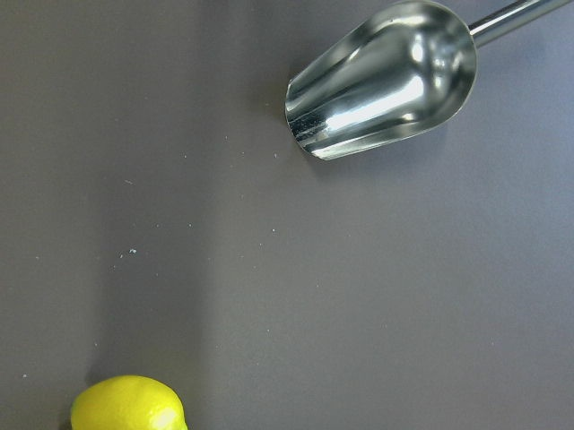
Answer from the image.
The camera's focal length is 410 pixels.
So is the spot at (30, 69) further from the camera than 20 centimetres, would you say? Reply YES or NO.
Answer:
YES.
Say the depth of the spot at (229, 57).
Answer:
About 34 centimetres.
Length of the straight line joining the spot at (535, 236) and the spot at (185, 92)?
Answer:
About 33 centimetres.
What's the camera depth reading for the spot at (185, 92)?
Answer:
About 34 centimetres.
